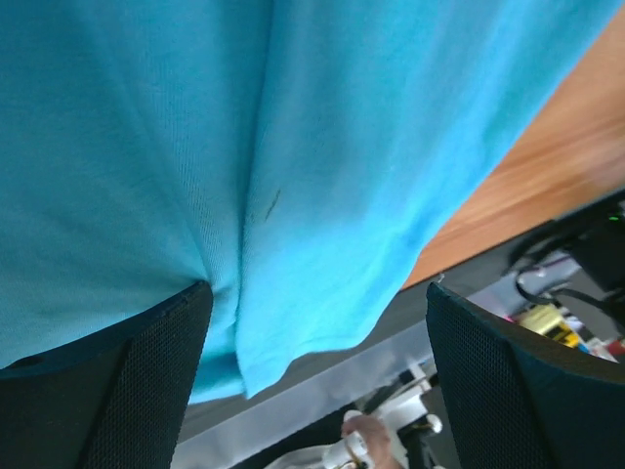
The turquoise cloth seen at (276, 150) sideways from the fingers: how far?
0.011 metres left.
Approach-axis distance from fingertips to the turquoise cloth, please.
About 0.007 metres.
